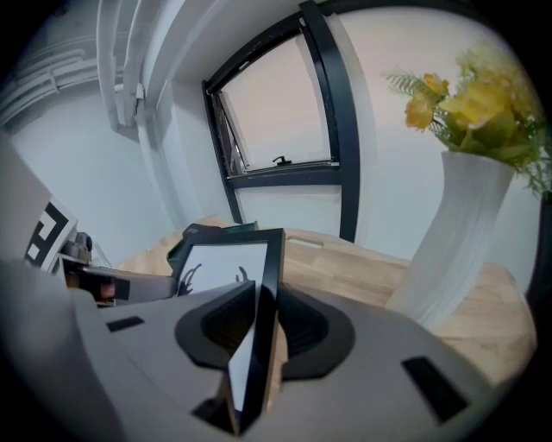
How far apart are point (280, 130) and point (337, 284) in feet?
2.831

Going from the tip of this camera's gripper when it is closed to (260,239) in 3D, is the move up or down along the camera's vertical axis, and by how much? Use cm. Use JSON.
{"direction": "up", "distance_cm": 3.4}

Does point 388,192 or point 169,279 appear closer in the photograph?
point 169,279

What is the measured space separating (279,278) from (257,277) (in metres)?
0.021

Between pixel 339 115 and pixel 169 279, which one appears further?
pixel 339 115

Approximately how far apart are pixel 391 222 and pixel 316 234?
0.418 meters

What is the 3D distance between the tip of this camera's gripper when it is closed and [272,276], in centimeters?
1.1

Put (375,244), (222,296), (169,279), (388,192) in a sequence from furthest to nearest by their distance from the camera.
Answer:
(375,244) > (388,192) > (169,279) > (222,296)

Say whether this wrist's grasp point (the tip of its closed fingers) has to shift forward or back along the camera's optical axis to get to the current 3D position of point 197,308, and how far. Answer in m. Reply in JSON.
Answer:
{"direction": "back", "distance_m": 0.047}

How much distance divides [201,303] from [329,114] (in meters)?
0.651

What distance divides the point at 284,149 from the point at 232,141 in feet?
1.547

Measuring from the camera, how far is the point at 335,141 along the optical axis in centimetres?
45.3

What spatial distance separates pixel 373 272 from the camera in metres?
0.224

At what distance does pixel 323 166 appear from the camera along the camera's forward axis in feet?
1.771

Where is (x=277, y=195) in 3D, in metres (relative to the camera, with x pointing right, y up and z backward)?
(0.044, 0.169, -0.845)

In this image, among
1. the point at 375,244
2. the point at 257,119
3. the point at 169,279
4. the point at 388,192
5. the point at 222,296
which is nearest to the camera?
the point at 222,296

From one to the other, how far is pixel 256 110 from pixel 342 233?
0.940 metres

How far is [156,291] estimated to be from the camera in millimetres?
102

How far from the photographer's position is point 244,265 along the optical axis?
0.126 metres

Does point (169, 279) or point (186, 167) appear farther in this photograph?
point (186, 167)

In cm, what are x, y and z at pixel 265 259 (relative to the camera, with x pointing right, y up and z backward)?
(-0.5, -3.7, -12.3)

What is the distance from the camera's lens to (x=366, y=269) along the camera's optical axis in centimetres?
23.5

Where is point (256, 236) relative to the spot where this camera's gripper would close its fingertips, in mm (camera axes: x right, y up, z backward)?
(-8, 37, -30)

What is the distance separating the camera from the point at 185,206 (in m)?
1.218

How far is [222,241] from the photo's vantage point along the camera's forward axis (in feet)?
0.478

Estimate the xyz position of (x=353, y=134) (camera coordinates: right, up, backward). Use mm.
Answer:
(308, 324, -384)

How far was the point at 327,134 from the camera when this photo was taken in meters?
0.585
